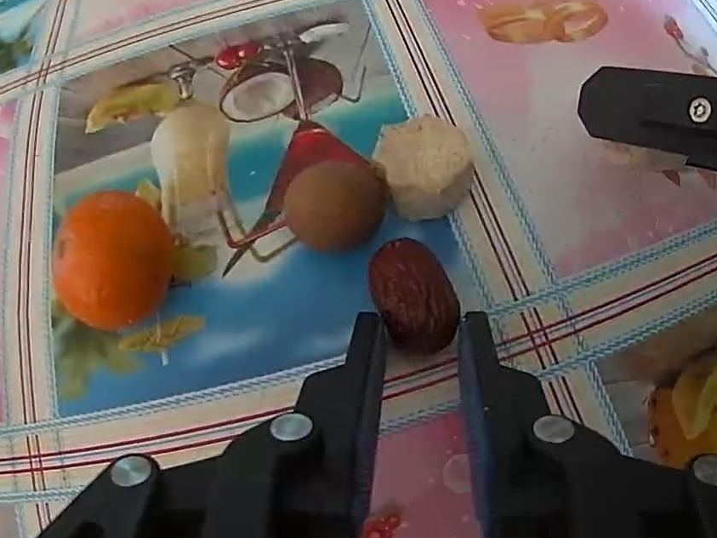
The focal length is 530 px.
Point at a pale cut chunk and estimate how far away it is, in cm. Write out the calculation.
Pixel: (425, 168)
Edges: (407, 120), (449, 212)
Size in the image = sqrt((449 - 407)**2 + (212 - 120)**2) = 101 px
True size ~ 2.6 cm
Depth = focal length * true size / size in the image = 530 * 2.6 / 101 = 13.6 cm
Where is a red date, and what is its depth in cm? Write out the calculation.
Pixel: (412, 294)
Edges: (388, 241), (439, 352)
Size in the image = sqrt((439 - 388)**2 + (352 - 241)**2) = 122 px
True size ~ 2.8 cm
Depth = focal length * true size / size in the image = 530 * 2.8 / 122 = 12.2 cm
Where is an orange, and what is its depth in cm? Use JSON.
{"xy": [113, 260], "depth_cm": 10.3}
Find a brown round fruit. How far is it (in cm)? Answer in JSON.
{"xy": [336, 206], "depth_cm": 12.2}
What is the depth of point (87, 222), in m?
0.103
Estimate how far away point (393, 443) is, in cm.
11.0
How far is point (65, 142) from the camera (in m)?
0.148
